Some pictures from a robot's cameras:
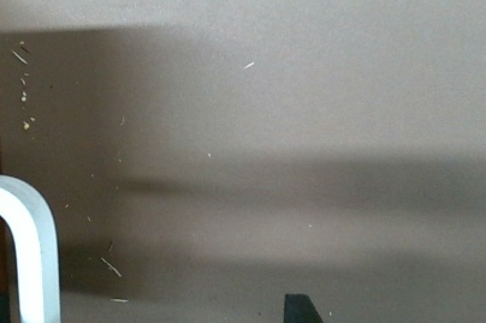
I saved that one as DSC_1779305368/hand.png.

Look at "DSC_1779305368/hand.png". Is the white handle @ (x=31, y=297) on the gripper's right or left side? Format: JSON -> {"result": "left"}
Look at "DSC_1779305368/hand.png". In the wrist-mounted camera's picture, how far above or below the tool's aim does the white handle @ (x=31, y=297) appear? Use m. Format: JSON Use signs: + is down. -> {"down_m": -0.018}
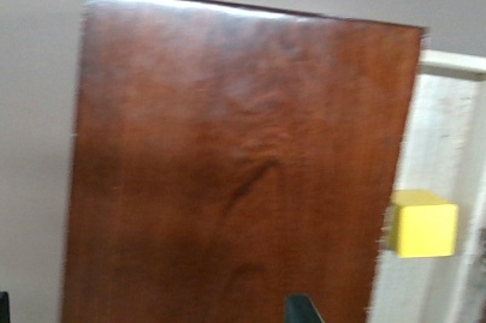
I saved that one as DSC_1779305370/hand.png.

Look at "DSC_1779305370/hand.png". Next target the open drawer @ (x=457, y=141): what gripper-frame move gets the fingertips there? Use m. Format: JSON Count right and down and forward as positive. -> {"right_m": 0.282, "down_m": -0.030, "forward_m": 0.290}
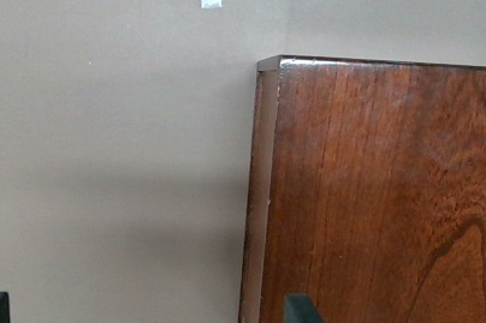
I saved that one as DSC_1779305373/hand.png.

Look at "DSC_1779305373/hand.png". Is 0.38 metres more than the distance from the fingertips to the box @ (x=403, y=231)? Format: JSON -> {"result": true}
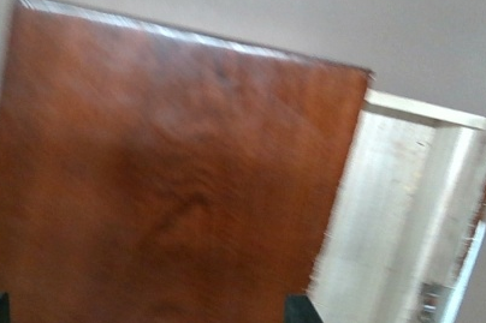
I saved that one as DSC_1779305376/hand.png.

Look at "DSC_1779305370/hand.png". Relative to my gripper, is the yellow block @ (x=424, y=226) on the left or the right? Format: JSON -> {"result": "right"}
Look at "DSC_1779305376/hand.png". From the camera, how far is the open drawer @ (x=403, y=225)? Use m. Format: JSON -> {"result_m": 0.432}
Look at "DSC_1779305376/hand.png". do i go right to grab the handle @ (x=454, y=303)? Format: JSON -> {"result": true}
